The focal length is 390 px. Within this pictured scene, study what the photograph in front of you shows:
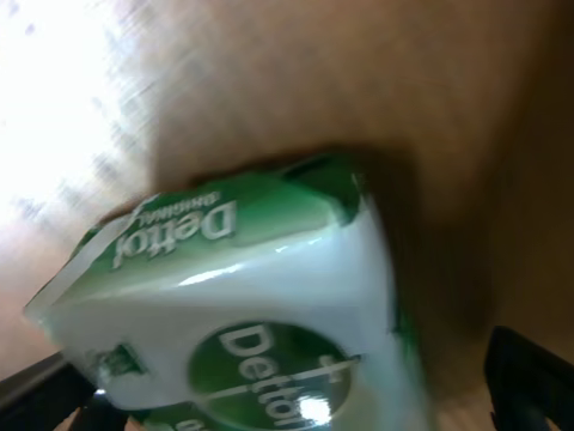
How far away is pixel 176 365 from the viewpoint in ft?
0.210

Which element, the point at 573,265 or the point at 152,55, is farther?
the point at 573,265

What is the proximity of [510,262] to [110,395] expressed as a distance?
0.280ft

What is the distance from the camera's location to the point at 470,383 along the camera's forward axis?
108 millimetres

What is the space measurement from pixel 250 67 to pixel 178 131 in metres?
0.018

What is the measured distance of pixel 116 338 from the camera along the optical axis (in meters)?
0.062

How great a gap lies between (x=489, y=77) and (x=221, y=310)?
5.9 centimetres

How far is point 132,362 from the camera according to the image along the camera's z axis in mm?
64

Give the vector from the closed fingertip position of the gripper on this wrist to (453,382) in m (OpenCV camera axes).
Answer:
(0.042, 0.013, 0.013)

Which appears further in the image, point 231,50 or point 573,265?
point 573,265

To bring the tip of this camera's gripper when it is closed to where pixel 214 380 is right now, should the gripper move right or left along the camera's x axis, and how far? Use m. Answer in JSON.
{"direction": "left", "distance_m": 0.017}

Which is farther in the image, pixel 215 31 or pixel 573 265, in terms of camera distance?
pixel 573 265

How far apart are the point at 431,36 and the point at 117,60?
0.052 metres

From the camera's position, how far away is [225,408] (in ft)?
0.226

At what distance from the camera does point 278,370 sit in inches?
2.50

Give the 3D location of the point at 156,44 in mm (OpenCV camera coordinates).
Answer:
(-21, -28, 64)

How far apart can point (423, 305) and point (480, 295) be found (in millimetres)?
13

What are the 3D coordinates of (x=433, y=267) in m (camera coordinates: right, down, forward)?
(0.033, 0.012, 0.086)

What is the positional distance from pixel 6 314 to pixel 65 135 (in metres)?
0.053

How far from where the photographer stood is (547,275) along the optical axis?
87 mm

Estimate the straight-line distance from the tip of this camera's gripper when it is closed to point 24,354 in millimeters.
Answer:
74

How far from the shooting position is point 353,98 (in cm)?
6.7

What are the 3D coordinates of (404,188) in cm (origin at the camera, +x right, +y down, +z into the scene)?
(2.3, -0.5, 7.6)

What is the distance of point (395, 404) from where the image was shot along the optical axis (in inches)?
2.79
